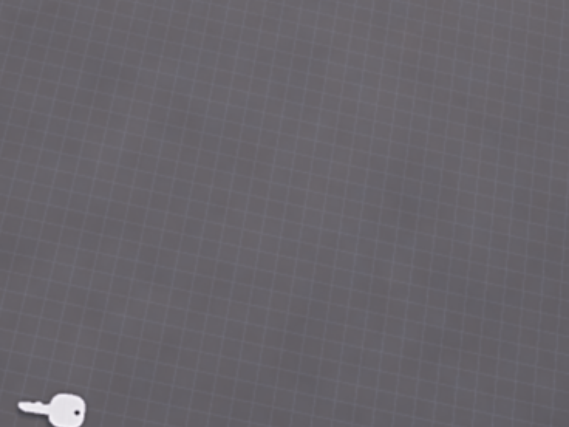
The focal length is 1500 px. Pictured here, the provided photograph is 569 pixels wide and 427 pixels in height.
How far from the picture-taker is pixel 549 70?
1065 millimetres

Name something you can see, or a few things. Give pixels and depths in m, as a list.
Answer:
- key (59, 410): 0.895 m

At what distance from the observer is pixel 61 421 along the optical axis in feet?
2.93

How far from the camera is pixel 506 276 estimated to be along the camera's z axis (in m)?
0.99

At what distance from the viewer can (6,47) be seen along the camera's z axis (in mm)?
992
